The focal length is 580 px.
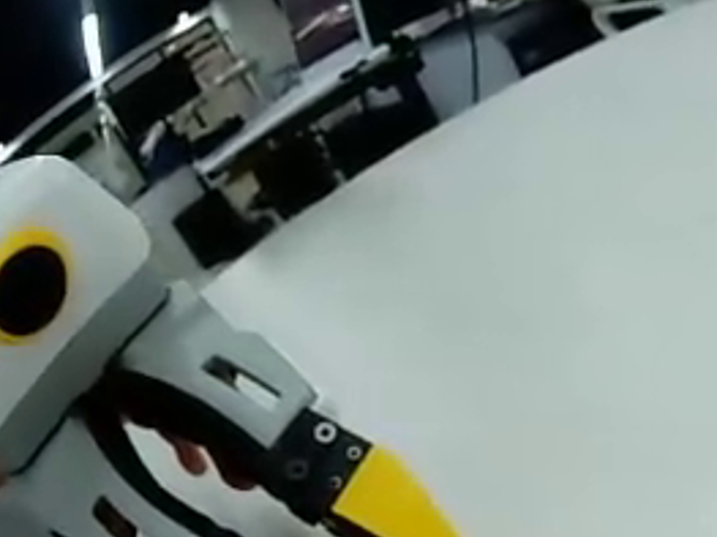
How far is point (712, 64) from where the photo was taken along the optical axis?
0.45 metres

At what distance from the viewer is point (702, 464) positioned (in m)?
0.14

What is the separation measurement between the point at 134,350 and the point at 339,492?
0.230ft

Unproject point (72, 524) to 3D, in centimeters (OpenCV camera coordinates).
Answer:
(-7.7, 6.1, 12.6)

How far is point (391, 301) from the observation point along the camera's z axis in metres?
0.34

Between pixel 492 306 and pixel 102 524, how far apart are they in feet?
0.67

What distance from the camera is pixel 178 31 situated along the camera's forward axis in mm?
4678

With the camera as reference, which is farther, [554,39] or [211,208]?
[211,208]

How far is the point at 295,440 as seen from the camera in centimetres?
14.0

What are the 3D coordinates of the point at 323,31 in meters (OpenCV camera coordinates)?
(-0.062, -0.335, 0.769)

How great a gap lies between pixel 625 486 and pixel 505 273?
0.513ft

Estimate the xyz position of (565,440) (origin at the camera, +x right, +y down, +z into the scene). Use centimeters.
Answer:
(7.1, 5.9, 18.3)

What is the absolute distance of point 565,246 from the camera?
291 millimetres

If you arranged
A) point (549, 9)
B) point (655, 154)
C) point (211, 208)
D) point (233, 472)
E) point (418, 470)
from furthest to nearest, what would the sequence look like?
point (211, 208), point (549, 9), point (655, 154), point (418, 470), point (233, 472)

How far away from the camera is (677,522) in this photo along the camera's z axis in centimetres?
13.4

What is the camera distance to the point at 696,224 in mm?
251

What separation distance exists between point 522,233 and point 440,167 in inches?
7.79

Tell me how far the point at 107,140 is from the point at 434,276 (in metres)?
4.97

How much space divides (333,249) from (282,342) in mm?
120

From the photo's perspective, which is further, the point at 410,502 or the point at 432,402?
the point at 432,402

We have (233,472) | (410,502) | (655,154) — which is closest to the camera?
(410,502)

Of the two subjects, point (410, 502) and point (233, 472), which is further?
point (233, 472)

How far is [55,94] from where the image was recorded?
4391 mm
